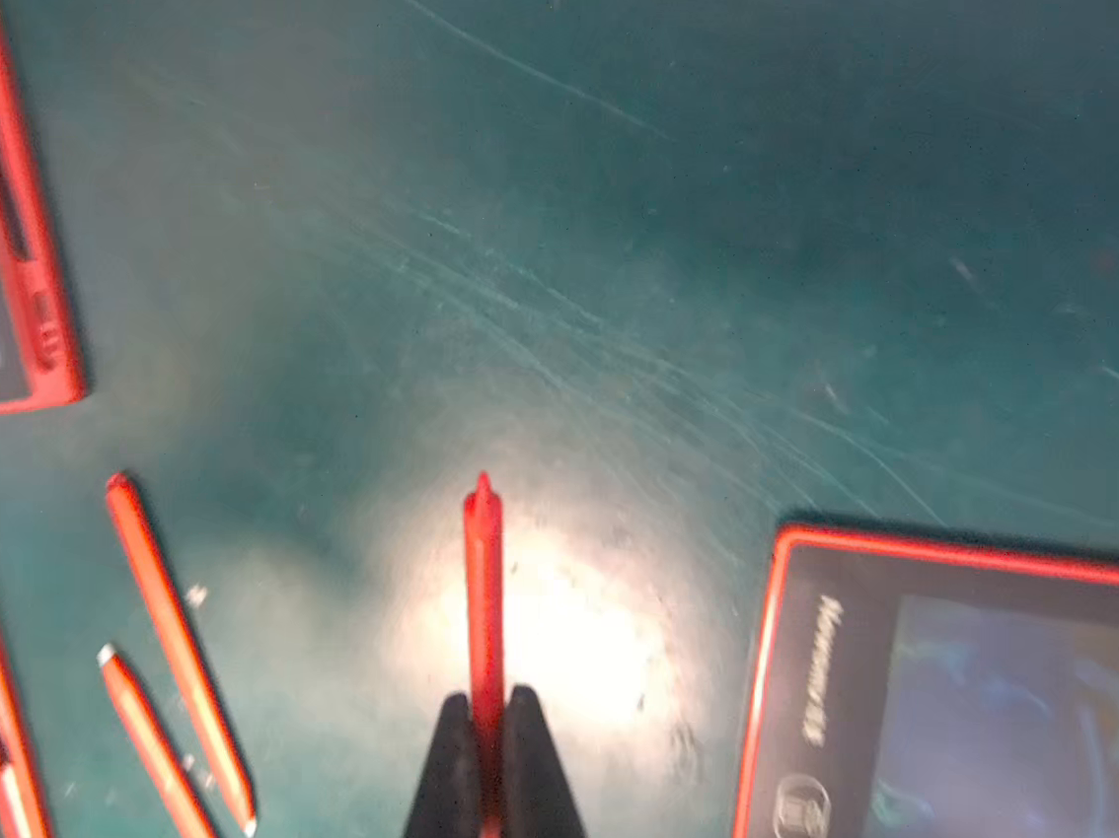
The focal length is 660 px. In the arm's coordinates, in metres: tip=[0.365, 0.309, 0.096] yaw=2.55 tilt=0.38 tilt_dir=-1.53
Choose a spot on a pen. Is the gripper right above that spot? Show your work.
Pen: at (482, 588)
Going straight down, the gripper lands at: (552, 513)
Error right in the picture ~ 0.001 m
Error up in the picture ~ 0.025 m, after correcting for the viewing angle (in raw pixels, the point is below the landing spot)
Picture right, in the arm's axes = (cos(yaw), sin(yaw)) = (cos(2.55), sin(2.55)) = (-0.830, 0.558)
Picture up, in the arm's axes = (-sin(yaw), cos(yaw)) = (-0.558, -0.830)
Move = error right * picture right + error up * picture up = 0.001 * (-0.830, 0.558) + 0.025 * (-0.558, -0.830) = (-0.015, -0.020) m
Target = tip + move = (0.365, 0.309) + (-0.015, -0.020) = (0.350, 0.289) m
Length of the move = sqrt((-0.015)**2 + (-0.020)**2) = 0.025 m
Lined up (within 0.02 m)? 0.025 >= 0.02, so no
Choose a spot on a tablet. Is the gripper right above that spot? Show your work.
Tablet: at (1064, 780)
Going straight down, the gripper lands at: (552, 513)
Error right in the picture ~ 0.123 m
Error up in the picture ~ -0.052 m
Picture right, in the arm's axes = (cos(yaw), sin(yaw)) = (cos(2.55), sin(2.55)) = (-0.830, 0.558)
Picture up, in the arm's axes = (-sin(yaw), cos(yaw)) = (-0.558, -0.830)
Move = error right * picture right + error up * picture up = 0.123 * (-0.830, 0.558) + (-0.052) * (-0.558, -0.830) = (-0.073, 0.112) m
Target = tip + move = (0.365, 0.309) + (-0.073, 0.112) = (0.292, 0.421) m
Length of the move = sqrt((-0.073)**2 + 0.112**2) = 0.134 m
Lined up (within 0.02 m)? 0.134 >= 0.02, so no
